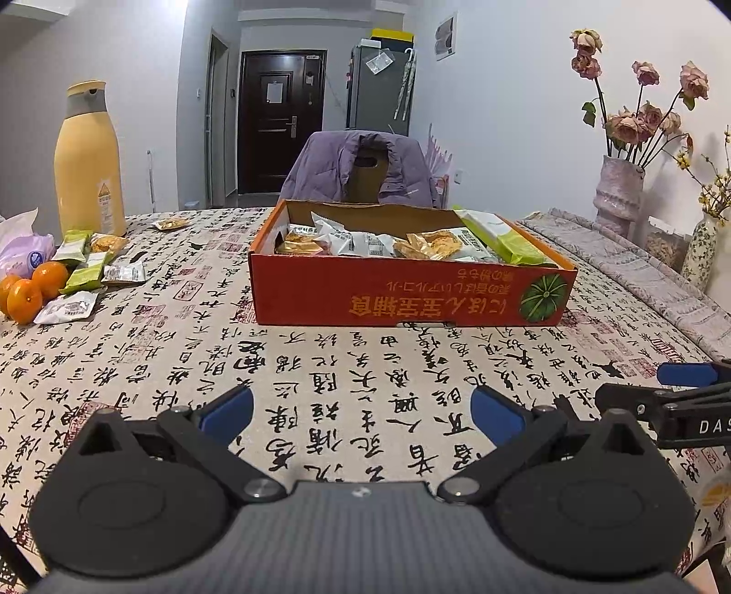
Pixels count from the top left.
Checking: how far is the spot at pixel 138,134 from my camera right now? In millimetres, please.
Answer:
2060 mm
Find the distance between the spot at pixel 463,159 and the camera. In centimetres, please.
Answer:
184 cm
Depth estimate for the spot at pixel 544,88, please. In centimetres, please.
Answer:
104 cm
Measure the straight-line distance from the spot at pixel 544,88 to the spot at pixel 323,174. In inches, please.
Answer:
39 in
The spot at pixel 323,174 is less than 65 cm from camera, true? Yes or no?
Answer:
no
